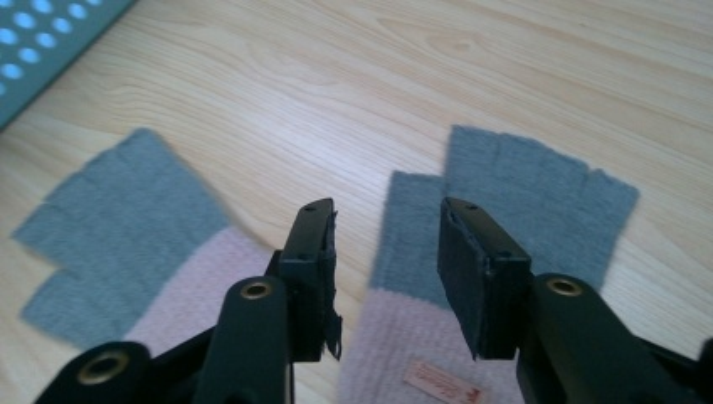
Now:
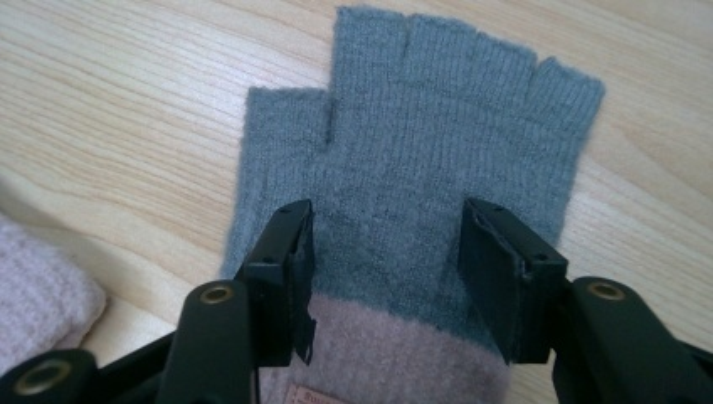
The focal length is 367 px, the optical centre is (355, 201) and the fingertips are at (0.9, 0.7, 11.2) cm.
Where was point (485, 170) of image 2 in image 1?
[548, 240]
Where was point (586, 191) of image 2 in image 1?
[623, 262]
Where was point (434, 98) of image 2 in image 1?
[514, 189]
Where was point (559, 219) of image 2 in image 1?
[600, 279]
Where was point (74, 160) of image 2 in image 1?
[275, 203]
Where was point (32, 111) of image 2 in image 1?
[254, 171]
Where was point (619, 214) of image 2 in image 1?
[649, 282]
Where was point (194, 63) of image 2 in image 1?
[355, 150]
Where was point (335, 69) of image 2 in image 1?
[449, 164]
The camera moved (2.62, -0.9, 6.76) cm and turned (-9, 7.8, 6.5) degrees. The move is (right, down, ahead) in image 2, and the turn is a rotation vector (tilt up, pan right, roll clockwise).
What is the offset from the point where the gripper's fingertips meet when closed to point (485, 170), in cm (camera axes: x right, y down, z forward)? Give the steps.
In image 1: (548, 240)
Lens distortion: small
Corrected for the turn = (548, 240) rotated by (9, -7.8, -6.5) degrees = (488, 164)
Shift in y = 164 - 170 = -6 px, too small to triangulate
Depth by eye: about 11.1 cm
Right of the camera = (x - centre x) * depth / focal length = (485 - 355) * 11.1 / 367 = 3.9 cm
Down from the camera = (y - centre y) * depth / focal length = (170 - 201) * 11.1 / 367 = -0.9 cm
Offset = (right, down, depth) - fingertips = (3.9, -0.9, 11.1) - (0.9, 0.7, 11.2) = (3.0, -1.6, -0.1) cm
Between the fingers? maybe
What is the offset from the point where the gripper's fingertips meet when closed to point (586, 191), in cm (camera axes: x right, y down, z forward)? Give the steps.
In image 1: (623, 262)
Lens distortion: small
Corrected for the turn = (623, 262) rotated by (9, -7.8, -6.5) degrees = (553, 176)
Shift in x = 553 - 586 = -33 px
Pixels from centre = 553 - 355 = 198 px
Depth = (focal length * move right - pixels from centre * move ahead) / shift = (367 * 2.62 - 198 * 6.76) / (-33) = (961.54 - 1338.48) / (-33) = -376.94 / (-33) = 11.4 cm
Right of the camera = (x - centre x) * depth / focal length = (586 - 355) * 11.4 / 367 = 7.2 cm
Down from the camera = (y - centre y) * depth / focal length = (191 - 201) * 11.4 / 367 = -0.3 cm
Offset = (right, down, depth) - fingertips = (7.2, -0.3, 11.4) - (0.9, 0.7, 11.2) = (6.3, -1.0, 0.2) cm
Between the fingers? no
